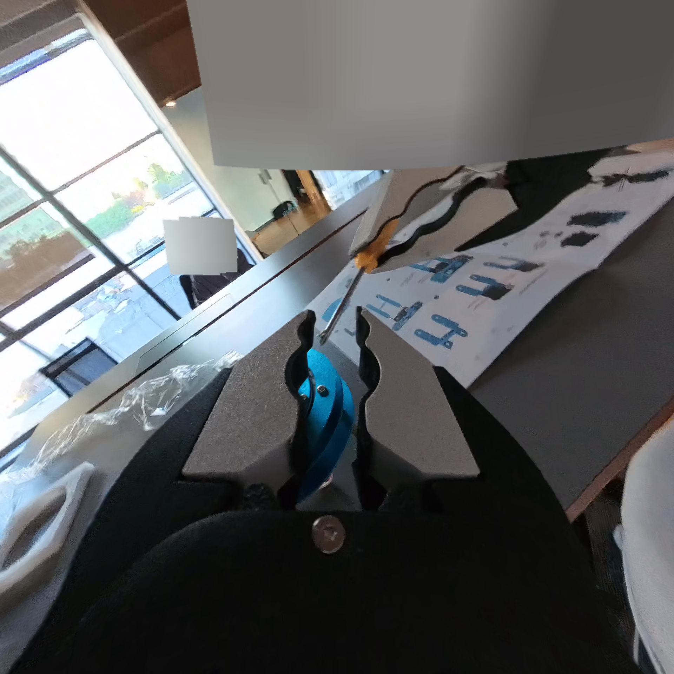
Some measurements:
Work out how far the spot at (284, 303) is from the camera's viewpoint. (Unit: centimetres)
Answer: 50.1 centimetres
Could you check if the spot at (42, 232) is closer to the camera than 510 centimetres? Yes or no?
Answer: yes
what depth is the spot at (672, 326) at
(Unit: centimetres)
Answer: 18.9 centimetres
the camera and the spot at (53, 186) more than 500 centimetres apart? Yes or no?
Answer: no
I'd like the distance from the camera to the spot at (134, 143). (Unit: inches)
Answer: 106.3 inches
